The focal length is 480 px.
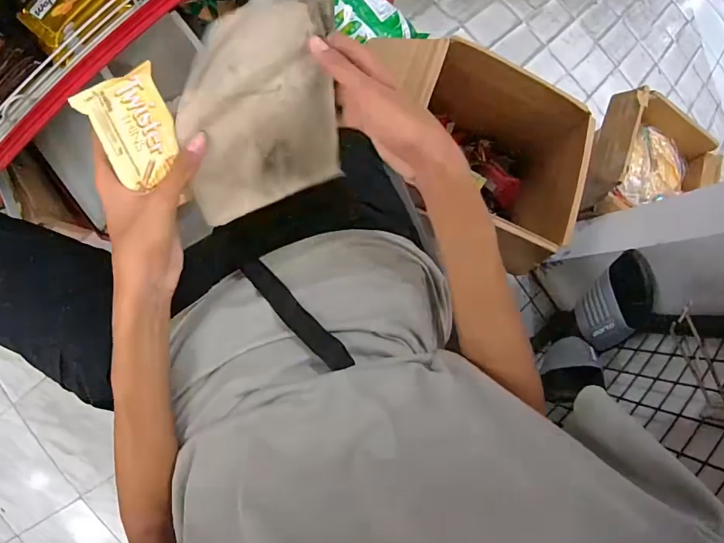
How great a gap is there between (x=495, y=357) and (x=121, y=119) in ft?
1.27

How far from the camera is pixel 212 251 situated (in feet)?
1.78

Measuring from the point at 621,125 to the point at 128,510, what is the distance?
3.836 ft

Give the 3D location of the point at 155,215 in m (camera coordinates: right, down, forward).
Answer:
(-0.167, -0.044, 0.359)

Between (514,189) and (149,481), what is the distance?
87.4cm

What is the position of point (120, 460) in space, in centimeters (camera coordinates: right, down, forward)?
(-22.6, 19.2, 39.7)

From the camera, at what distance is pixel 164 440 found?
1.337 feet

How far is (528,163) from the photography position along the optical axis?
913 mm

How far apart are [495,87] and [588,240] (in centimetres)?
39.9

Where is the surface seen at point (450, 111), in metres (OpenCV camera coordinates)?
(0.195, -0.326, 0.949)

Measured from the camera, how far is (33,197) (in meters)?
0.79

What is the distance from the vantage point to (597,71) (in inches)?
53.15

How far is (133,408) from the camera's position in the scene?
0.39 metres

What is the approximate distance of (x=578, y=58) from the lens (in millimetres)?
1344

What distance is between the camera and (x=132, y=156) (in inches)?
14.26

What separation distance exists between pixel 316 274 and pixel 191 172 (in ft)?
0.51

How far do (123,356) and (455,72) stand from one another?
77.0 centimetres

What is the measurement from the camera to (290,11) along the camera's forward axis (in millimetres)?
359
